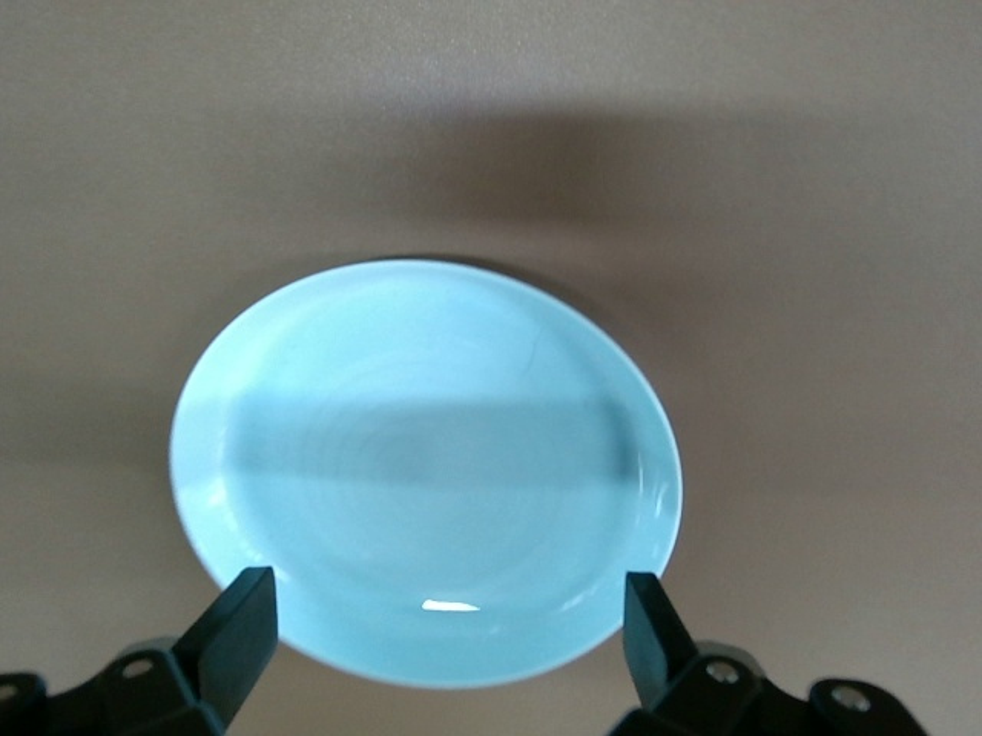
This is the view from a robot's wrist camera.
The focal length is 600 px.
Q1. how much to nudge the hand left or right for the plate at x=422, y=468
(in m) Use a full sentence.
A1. The side offset from the fingertips to the plate at x=422, y=468 works out to 0.017 m left.

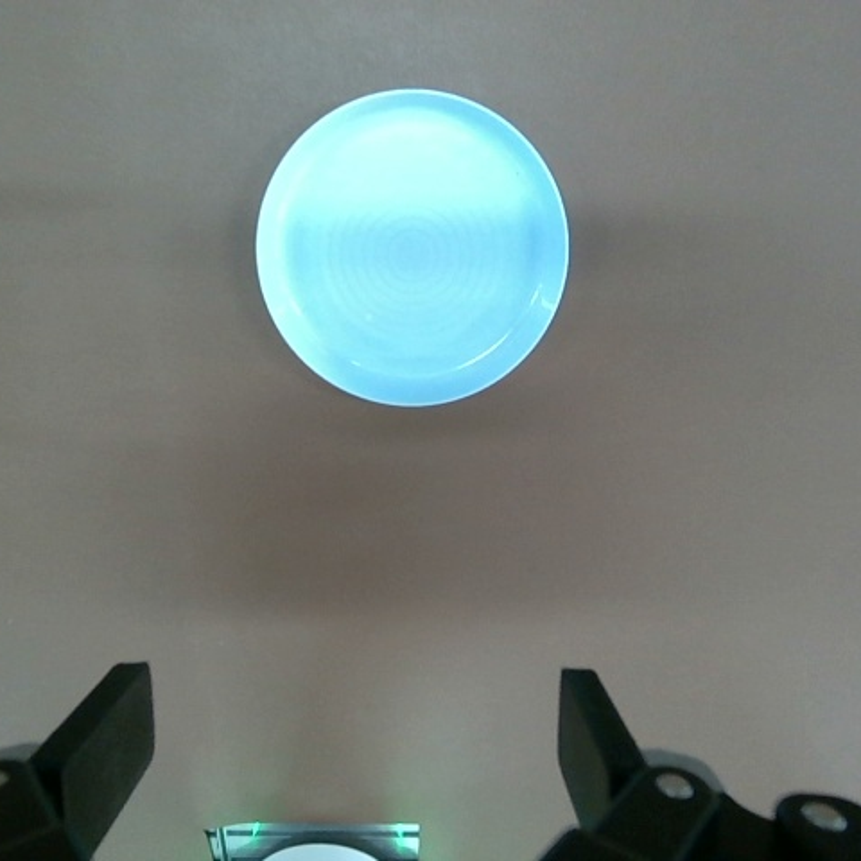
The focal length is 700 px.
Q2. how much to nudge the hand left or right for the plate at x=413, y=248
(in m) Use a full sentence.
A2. The side offset from the fingertips to the plate at x=413, y=248 works out to 0.017 m right.

